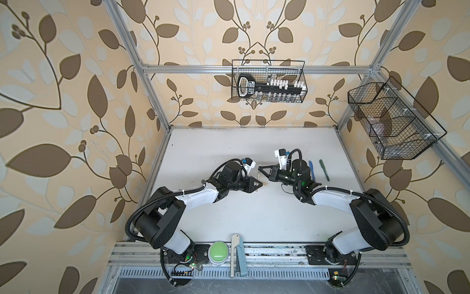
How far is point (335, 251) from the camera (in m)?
0.648
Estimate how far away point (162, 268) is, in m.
0.714
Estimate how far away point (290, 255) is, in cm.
75.8
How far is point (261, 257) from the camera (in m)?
0.749
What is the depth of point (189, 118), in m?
1.213
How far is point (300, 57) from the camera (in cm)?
89.8
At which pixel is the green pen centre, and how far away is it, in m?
(321, 161), 1.046 m
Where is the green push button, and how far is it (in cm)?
(218, 252), 73.8 cm
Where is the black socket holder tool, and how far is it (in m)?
(247, 86), 0.850 m
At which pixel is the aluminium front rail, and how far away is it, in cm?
(260, 254), 76.0 cm
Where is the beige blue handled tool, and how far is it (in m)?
(237, 243), 0.750 m
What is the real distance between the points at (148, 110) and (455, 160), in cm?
133.5
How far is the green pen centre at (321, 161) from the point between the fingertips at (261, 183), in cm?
43.2
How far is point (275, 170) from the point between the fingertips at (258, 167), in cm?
10.9
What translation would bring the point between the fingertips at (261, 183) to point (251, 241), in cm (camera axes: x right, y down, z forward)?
-5.0, 24.5, -4.6
